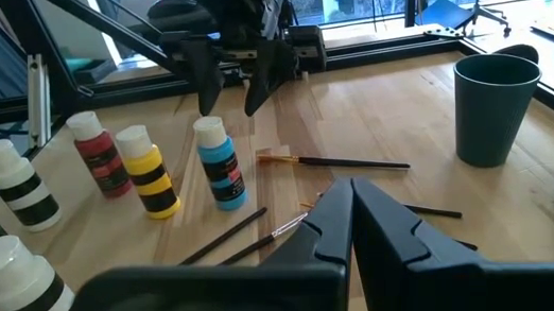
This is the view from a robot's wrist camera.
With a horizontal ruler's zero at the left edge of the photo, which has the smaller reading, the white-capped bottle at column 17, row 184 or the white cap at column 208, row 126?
The white-capped bottle
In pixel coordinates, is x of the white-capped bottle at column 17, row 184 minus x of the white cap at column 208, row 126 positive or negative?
Negative
